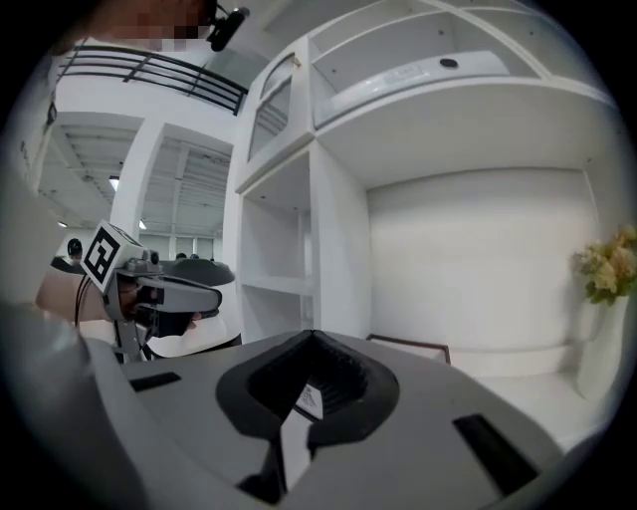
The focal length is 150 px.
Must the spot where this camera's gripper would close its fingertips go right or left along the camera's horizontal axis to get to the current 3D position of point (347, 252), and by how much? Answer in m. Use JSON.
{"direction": "right", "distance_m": 0.069}

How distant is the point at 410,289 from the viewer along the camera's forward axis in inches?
13.28

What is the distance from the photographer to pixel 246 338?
371 mm

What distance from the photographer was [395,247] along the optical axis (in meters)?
0.366

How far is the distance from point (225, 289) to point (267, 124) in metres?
0.711

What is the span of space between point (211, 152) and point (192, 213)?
2.762 metres

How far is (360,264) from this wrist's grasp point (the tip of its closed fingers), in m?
0.251

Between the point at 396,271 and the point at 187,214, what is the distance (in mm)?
4747

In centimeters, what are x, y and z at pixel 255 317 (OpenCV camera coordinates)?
(-17.3, 17.4, 40.0)

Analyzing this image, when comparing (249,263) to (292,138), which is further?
(249,263)

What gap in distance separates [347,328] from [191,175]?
3082 mm

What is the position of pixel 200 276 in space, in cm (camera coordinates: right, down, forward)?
(-51.4, 8.7, 57.7)

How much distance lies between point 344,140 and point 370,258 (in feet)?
0.926

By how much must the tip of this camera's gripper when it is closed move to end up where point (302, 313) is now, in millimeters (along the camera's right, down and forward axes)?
(-44, 161, 444)

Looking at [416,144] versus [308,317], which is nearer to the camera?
[416,144]

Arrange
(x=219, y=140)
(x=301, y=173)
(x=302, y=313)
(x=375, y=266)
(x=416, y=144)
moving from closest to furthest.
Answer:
(x=416, y=144) → (x=301, y=173) → (x=375, y=266) → (x=302, y=313) → (x=219, y=140)

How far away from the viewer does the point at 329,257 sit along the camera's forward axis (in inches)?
9.18

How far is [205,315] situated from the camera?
569 mm

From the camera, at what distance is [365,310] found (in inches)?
13.75

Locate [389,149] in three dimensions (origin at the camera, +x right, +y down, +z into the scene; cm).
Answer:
(14.1, -20.3, 23.3)

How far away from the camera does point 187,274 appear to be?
531 millimetres

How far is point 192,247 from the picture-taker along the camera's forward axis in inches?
177.70

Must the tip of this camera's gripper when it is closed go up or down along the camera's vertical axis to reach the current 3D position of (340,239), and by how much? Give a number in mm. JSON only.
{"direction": "up", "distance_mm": 84}

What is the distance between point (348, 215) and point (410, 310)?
0.281 m

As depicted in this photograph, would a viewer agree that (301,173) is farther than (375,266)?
No

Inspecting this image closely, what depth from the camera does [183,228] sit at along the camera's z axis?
3.679 m

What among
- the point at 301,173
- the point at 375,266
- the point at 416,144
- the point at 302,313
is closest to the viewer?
the point at 416,144
